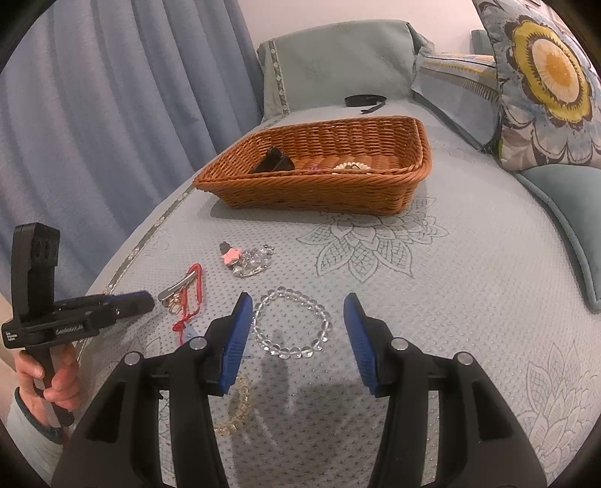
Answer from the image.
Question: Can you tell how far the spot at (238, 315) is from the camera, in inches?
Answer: 3.9 in

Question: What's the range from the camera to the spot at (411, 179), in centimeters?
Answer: 16.3 cm

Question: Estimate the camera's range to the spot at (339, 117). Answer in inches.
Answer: 26.1 in

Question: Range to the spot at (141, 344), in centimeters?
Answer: 18.0 cm

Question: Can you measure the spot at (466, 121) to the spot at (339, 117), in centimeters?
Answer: 40.8 cm

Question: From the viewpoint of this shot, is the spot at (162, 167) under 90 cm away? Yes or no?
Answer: yes

